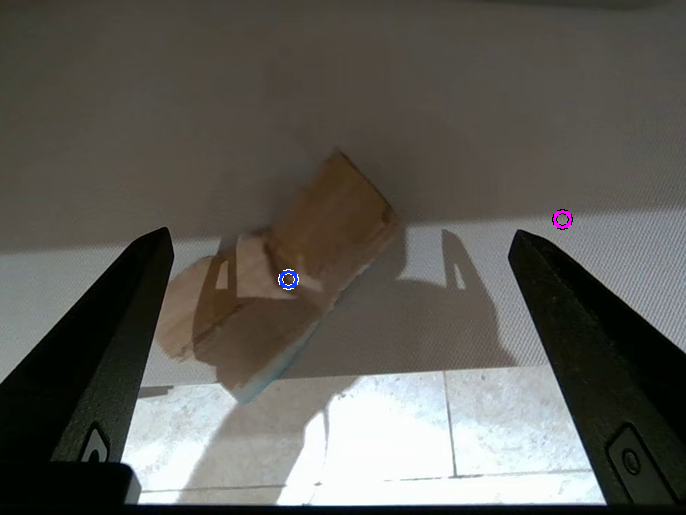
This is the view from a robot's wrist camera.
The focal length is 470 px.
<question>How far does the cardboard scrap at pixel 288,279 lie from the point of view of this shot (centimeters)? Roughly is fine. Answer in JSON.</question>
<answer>{"result_cm": 20}</answer>
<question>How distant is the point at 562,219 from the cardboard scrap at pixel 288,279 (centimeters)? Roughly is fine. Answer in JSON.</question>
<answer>{"result_cm": 13}</answer>
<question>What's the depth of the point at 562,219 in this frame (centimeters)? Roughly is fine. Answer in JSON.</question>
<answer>{"result_cm": 22}</answer>
